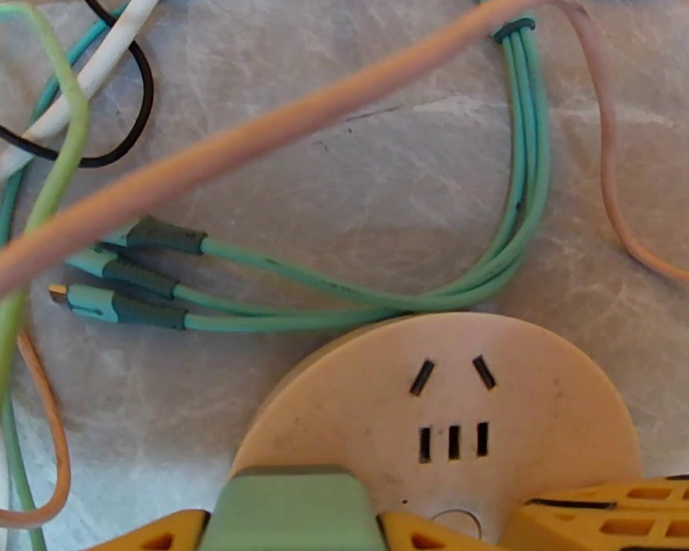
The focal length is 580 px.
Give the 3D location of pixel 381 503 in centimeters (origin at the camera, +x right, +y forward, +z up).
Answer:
(0.9, 11.2, -4.7)

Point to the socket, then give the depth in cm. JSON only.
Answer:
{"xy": [456, 399], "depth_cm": 11.5}

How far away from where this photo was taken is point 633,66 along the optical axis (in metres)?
0.157

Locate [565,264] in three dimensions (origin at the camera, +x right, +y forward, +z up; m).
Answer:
(0.061, 0.149, 0.002)

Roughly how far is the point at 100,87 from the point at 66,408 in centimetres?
8.9

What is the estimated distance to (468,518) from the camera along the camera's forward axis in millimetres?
113

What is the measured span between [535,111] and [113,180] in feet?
0.384

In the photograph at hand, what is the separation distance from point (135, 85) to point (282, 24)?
4.4cm

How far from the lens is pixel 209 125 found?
0.473 feet

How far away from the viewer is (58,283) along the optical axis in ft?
0.452

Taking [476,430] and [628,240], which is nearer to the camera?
[476,430]

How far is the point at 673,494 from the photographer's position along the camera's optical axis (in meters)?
0.096

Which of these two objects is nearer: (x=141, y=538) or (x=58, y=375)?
(x=141, y=538)

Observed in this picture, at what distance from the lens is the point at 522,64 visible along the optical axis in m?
0.148

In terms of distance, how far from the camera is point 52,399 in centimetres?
13.4

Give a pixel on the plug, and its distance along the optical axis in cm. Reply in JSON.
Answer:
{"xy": [291, 537], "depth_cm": 6.7}

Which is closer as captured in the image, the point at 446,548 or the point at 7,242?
the point at 446,548

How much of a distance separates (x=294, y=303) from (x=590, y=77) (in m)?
0.112

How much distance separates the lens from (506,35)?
14.9cm
